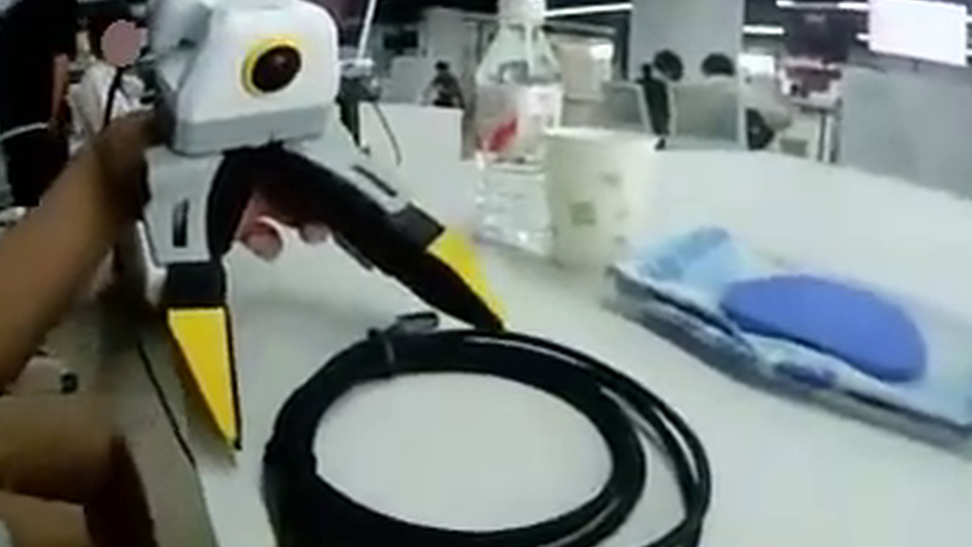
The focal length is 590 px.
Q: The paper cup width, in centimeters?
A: 6
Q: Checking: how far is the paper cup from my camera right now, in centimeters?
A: 33
